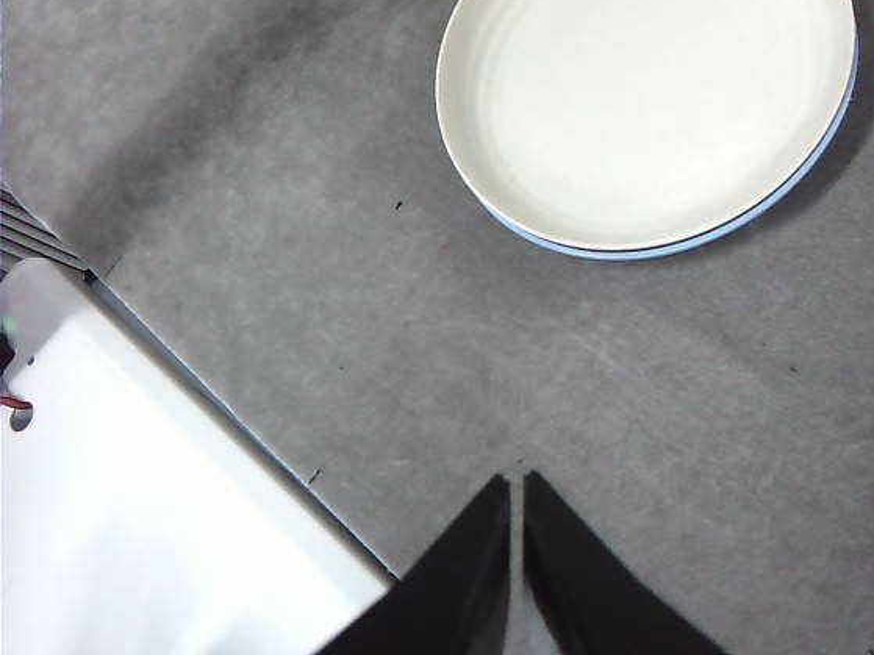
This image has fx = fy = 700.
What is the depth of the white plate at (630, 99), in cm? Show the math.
Physical size ≈ 20.2 cm
Edges: (438, 105), (843, 105)
Apparent size = 843 - 438 = 405 px
Distance = focal length · physical size / apparent size = 700 · 20.2 / 405 = 34.9 cm
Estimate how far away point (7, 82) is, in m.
0.575
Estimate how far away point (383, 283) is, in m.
0.394
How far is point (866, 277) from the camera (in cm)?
30.9
